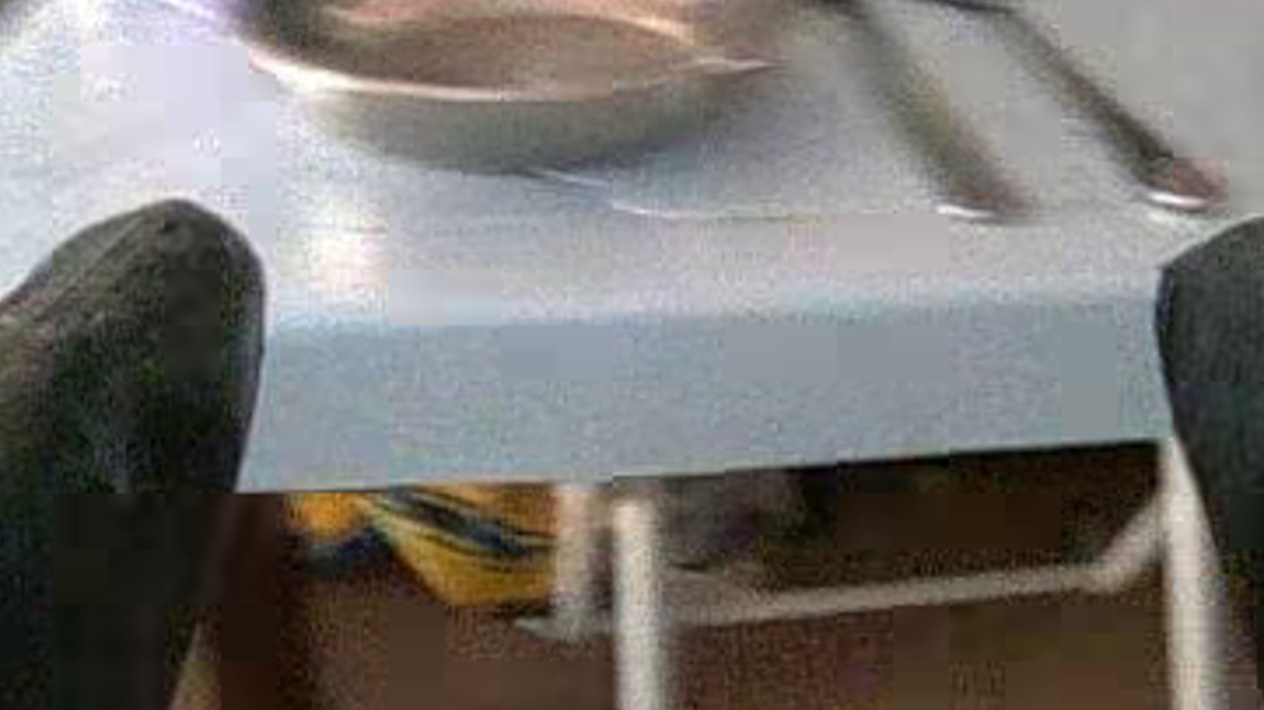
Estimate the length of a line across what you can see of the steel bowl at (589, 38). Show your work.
Real size ≈ 12.4 cm
Edge pixels: (246, 38), (775, 38)
Apparent size = 775 - 246 = 529 px
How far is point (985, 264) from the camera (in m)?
0.279
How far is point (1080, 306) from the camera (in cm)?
27.6
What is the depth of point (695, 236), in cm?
29.2
